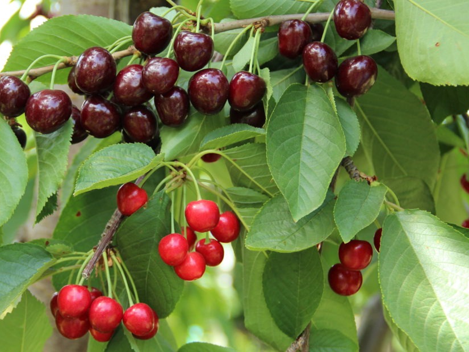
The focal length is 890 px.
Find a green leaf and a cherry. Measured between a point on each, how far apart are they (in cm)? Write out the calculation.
Green leaf: at (304, 147), depth ≈ 41.1 cm
Cherry: at (48, 110), depth ≈ 43.9 cm
Gap in the image plane ≈ 12.3 cm
Depth gap = 43.9 − 41.1 = 2.8 cm
Total distance = √(gap in the image plane² + depth gap²) = √(12.3² + 2.8²) = 12.6 cm
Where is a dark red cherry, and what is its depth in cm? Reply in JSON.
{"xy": [95, 70], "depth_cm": 44.9}
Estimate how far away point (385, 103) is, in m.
0.518
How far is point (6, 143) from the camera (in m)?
0.450
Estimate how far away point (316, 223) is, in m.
0.410
